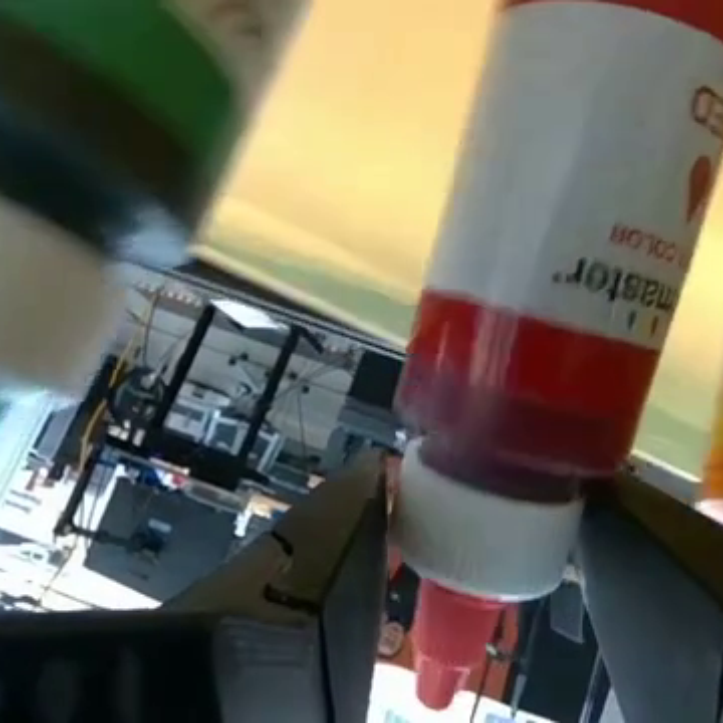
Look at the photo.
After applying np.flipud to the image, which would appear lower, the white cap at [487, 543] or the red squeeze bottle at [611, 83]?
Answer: the red squeeze bottle
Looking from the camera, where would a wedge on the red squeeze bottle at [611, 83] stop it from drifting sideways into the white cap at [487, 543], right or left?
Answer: left
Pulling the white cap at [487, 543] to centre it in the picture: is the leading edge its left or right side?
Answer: left
